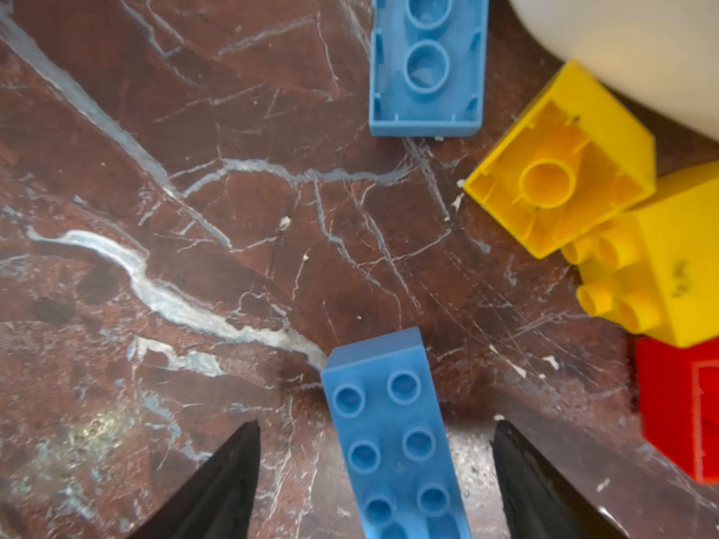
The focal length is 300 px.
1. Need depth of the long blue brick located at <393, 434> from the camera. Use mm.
86 millimeters.
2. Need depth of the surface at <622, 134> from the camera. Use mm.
68 millimeters.
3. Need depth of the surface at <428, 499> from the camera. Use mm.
86 millimeters.
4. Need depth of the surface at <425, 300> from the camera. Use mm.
102 millimeters.
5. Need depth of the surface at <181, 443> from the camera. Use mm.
119 millimeters.
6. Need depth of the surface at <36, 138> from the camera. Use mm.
113 millimeters.
